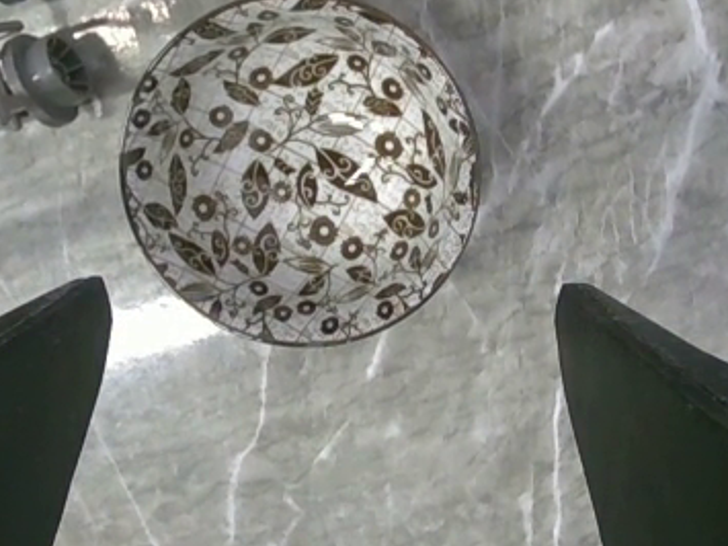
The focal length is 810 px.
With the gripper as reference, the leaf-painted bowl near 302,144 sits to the left.
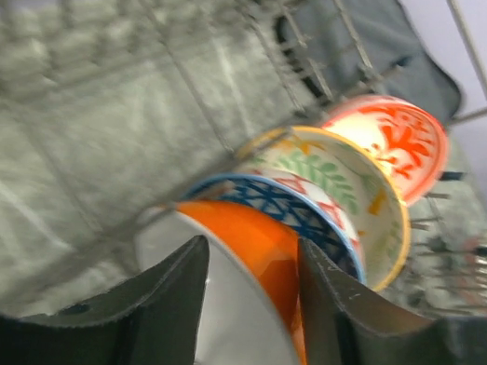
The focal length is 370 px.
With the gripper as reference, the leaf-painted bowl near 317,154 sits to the right.
